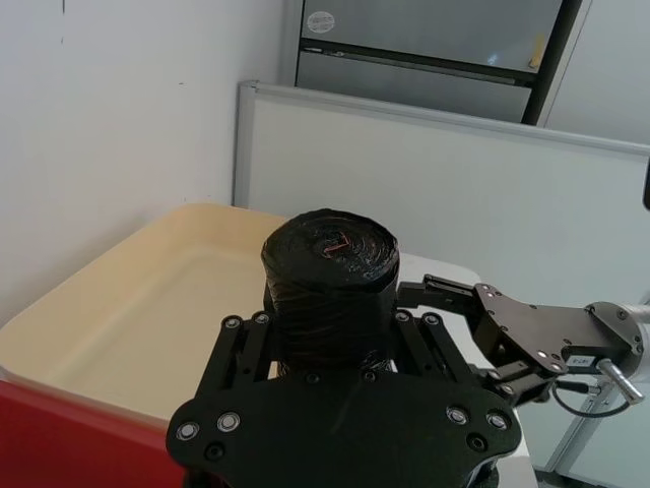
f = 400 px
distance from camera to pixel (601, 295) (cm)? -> 86.4 centimetres from the camera.
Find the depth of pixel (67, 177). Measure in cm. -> Roughly 39.0 centimetres.
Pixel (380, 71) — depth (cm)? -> Depth: 97.3 centimetres.
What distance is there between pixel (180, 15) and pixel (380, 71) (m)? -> Roughly 0.572 metres.
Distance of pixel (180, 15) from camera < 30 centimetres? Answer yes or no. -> No
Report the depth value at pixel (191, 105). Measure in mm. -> I'd estimate 601 millimetres.
